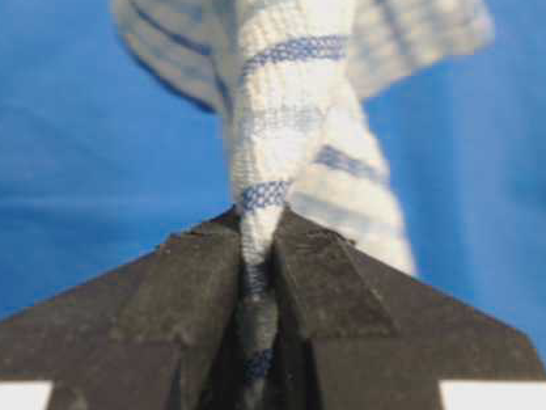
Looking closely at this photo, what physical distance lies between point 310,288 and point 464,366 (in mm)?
28

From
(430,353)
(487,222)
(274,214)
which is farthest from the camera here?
(487,222)

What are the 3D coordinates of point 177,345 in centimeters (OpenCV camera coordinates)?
(-1.1, 1.6, 9.2)

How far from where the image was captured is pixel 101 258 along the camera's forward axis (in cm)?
48.9

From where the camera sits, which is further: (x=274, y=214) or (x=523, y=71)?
(x=523, y=71)

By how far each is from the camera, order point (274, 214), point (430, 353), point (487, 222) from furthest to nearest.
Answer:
point (487, 222)
point (274, 214)
point (430, 353)

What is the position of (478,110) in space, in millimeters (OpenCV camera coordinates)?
(132, -61, 538)

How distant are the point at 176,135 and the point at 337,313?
438 millimetres

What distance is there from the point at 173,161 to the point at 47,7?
16.0cm

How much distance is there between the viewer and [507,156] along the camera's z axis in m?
0.52

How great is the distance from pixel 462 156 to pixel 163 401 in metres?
0.46

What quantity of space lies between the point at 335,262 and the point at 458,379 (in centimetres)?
3.7

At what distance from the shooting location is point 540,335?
0.47 m

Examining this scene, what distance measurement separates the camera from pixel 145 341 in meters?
0.09

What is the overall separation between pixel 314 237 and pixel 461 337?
0.05m

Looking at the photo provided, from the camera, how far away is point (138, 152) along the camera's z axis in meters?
0.52

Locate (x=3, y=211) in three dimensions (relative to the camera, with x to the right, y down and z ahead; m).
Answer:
(-0.165, 0.004, 0.505)

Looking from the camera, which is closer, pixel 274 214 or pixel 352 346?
pixel 352 346

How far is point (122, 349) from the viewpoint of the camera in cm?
9.2

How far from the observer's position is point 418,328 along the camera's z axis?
0.313 feet

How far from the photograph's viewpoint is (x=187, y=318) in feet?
0.33

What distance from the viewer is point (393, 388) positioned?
8.6 cm

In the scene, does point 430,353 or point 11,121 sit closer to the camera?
point 430,353
